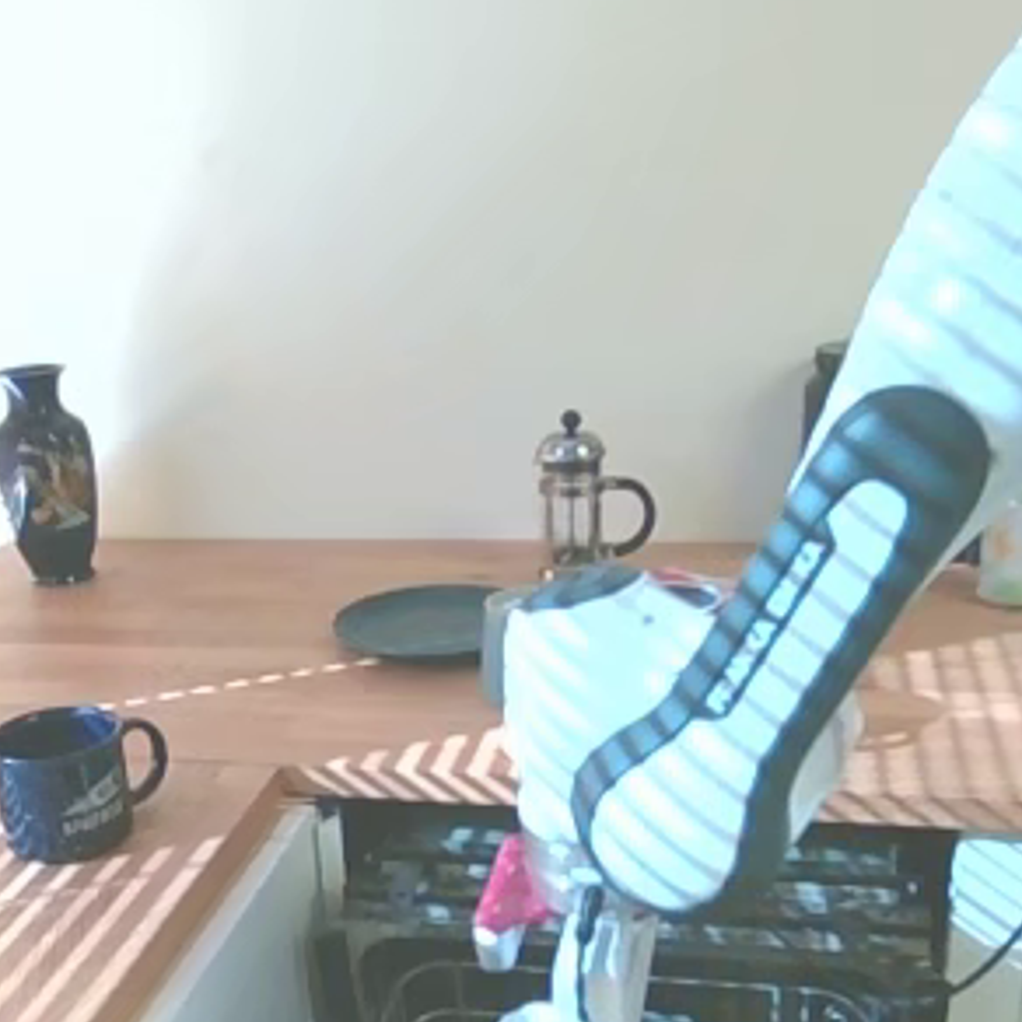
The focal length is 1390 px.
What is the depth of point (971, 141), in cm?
51.9
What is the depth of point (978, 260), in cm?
51.6
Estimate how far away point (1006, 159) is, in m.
0.50
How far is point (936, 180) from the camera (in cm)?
53.5
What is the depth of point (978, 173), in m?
0.51
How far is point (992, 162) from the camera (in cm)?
50.9
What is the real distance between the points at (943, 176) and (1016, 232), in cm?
4.3
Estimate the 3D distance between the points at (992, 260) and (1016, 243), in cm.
1.0
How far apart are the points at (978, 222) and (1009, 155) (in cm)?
2.4
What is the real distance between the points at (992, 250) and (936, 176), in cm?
4.5
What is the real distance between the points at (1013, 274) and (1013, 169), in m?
0.04
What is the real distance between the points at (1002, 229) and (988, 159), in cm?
2.7
